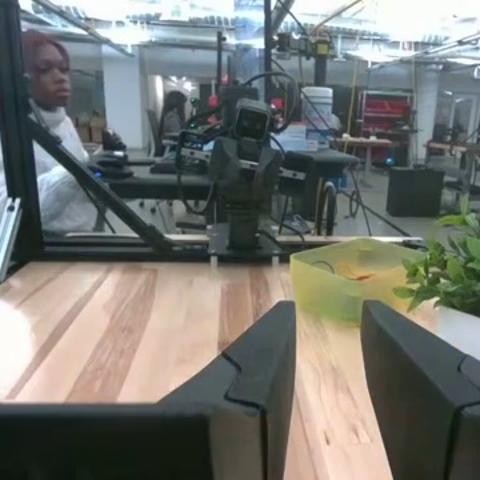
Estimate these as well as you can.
In this image, the yellow bin seen at (332, 284) sits on the gripper's right.
To be level with the yellow bin seen at (332, 284), the gripper must still advance 15.7 in.
